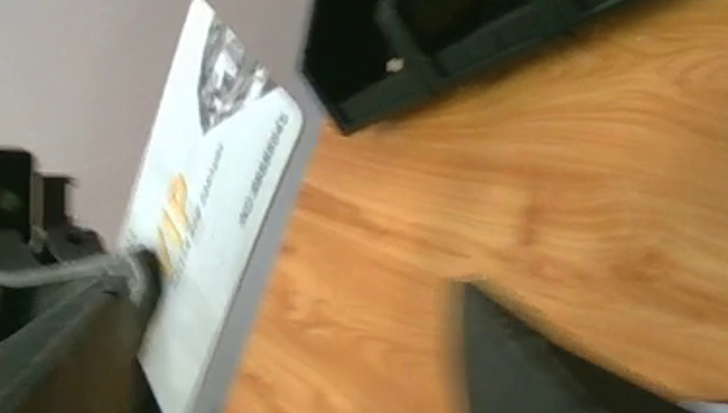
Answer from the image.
What's the depth of the card near (217, 207) in this frame? Roughly is fine.
Answer:
18 centimetres
In this picture, how far from the camera is pixel (474, 298)? Roughly is fine.
Answer:
14 centimetres
Is pixel (360, 211) or pixel (35, 259) the nearer one?
Answer:
pixel (35, 259)
camera-to-pixel (694, 124) minus camera-to-pixel (163, 172)? Roughly is fine.
Answer:
23 centimetres
depth of pixel (443, 300)
Roughly is fine.
Answer:
55 centimetres
How far from the camera would you say pixel (400, 336) is? Roughly is fine.
Answer:
57 centimetres
Length of the straight line joining pixel (694, 124) and the card near (217, 207)? Roughly is fine.
Answer:
31 centimetres
